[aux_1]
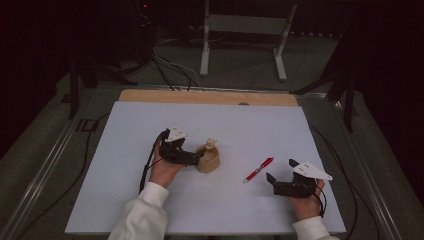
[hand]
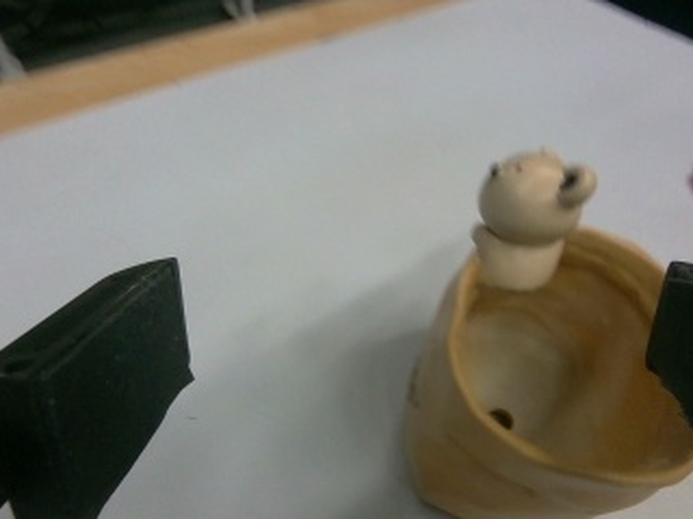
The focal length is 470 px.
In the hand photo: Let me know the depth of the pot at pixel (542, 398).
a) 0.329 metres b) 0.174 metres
b
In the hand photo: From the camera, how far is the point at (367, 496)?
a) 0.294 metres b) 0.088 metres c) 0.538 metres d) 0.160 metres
d
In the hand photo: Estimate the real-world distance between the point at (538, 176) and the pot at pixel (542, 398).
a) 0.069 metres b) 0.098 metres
b
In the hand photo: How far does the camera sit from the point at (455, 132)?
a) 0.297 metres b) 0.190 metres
a
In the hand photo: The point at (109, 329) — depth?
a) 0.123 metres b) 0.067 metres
b
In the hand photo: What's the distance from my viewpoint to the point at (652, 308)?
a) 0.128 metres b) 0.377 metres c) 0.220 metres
a
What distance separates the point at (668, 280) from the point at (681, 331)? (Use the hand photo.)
0.008 metres
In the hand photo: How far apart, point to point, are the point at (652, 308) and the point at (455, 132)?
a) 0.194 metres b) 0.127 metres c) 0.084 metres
a
